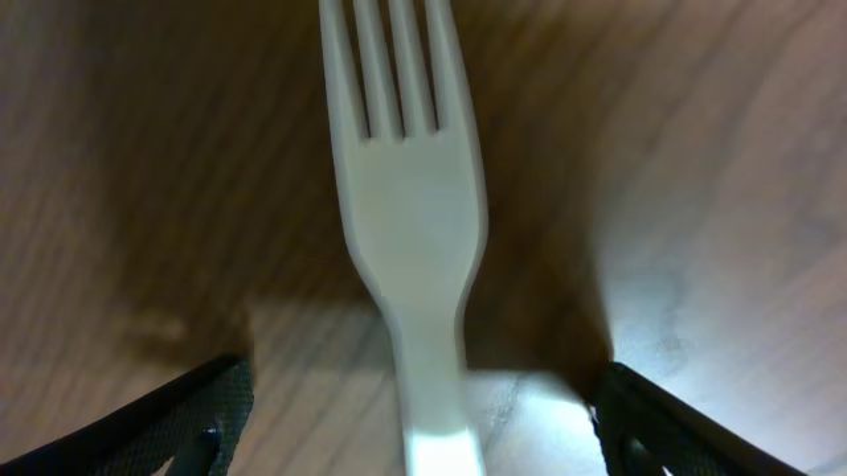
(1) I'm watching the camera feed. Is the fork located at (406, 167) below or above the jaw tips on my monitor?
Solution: above
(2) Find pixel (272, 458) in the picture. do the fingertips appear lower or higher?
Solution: higher
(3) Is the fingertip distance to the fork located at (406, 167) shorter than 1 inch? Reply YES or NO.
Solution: NO
